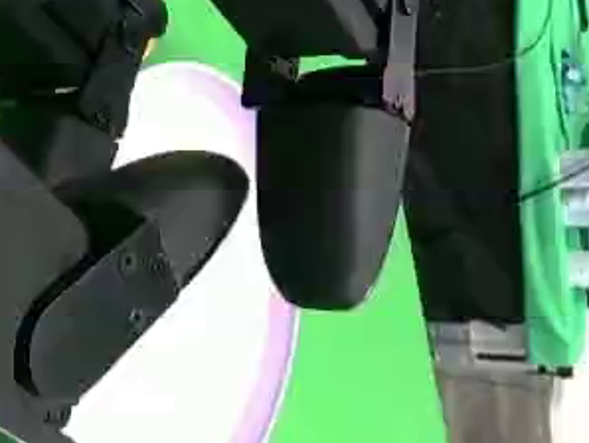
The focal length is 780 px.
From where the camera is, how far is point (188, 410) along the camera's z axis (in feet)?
1.220

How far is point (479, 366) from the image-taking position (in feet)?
3.718

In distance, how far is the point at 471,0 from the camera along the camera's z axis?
34.69 inches

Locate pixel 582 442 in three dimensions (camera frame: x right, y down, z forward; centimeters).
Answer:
(51.8, 39.6, 144.1)

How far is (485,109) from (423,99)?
7.7cm

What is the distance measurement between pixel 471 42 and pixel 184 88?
63.5 cm

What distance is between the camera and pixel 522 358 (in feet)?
3.593

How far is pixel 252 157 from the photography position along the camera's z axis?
0.411 metres

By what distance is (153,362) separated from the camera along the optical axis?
346mm

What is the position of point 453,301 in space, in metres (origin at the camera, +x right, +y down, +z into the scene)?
(0.222, 0.110, 1.102)

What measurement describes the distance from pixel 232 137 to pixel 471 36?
0.590 m

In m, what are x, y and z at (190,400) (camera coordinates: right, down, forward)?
(-0.048, 0.082, 0.374)

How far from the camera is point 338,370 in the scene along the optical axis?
0.539m

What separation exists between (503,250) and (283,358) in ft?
2.214

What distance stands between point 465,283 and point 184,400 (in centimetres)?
76.7

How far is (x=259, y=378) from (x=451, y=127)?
0.633 metres

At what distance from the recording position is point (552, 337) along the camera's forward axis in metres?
1.041

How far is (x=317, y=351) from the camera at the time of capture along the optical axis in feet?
1.672
